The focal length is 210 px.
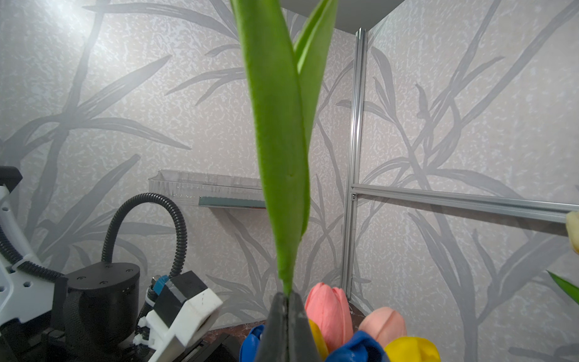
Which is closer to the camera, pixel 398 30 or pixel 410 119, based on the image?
pixel 410 119

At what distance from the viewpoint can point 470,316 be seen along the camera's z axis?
46.3 centimetres

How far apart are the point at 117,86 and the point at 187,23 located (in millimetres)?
254

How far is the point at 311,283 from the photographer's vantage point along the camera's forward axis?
2.552ft

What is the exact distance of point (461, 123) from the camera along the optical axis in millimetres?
500

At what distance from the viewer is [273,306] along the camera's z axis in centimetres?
8.2

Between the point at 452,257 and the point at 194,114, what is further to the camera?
the point at 194,114

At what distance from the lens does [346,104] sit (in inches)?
31.83

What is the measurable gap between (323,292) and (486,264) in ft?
1.614

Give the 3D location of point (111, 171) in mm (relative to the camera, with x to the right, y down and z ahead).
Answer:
(-473, -24, 539)

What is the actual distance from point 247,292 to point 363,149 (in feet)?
2.063

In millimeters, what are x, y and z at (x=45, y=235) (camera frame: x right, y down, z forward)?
(-600, 125, 492)

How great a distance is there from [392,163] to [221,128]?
547 mm

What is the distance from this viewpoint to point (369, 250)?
29.06 inches

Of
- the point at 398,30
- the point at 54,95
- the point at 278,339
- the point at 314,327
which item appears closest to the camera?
the point at 278,339

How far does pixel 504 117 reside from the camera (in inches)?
17.09

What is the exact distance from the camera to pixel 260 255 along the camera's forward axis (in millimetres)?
701

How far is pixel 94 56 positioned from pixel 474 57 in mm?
912

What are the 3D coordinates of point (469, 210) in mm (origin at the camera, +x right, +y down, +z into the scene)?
(403, 63, 477)

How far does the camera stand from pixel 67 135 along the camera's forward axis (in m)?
0.502

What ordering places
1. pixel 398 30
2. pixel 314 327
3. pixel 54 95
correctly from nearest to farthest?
1. pixel 314 327
2. pixel 54 95
3. pixel 398 30

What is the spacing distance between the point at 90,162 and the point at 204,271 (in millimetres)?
410

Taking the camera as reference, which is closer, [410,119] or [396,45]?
[410,119]
